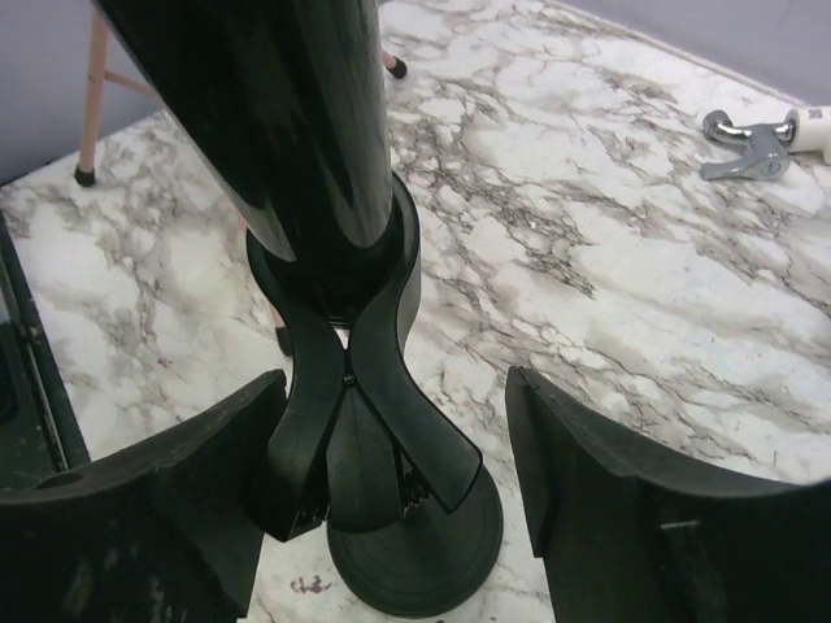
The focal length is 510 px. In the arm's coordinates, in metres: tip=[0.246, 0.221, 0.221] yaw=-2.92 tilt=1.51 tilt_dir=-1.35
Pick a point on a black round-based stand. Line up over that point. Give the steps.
Black round-based stand: pixel (417, 567)
Where the gripper would land: (399, 381)
Gap right in the picture: about -0.015 m (measured parallel to the ground, though from here the point appears right of the landing spot)
Gap up in the picture: about -0.013 m
Picture right, in the arm's axes = (cos(yaw), sin(yaw)) = (cos(-2.92), sin(-2.92)) = (-0.976, -0.220)
Picture up, in the arm's axes = (-sin(yaw), cos(yaw)) = (0.220, -0.976)
Move = gap right * picture right + gap up * picture up = -0.015 * (-0.976, -0.220) + (-0.013) * (0.220, -0.976) = (0.012, 0.016) m
Goal = tip + move = (0.246, 0.221) + (0.012, 0.016) = (0.258, 0.237) m
Distance to move = sqrt(0.012^2 + 0.016^2) = 0.02000 m
Lined up to begin with (within 0.02 m)? 0.02000 >= 0.02, so no
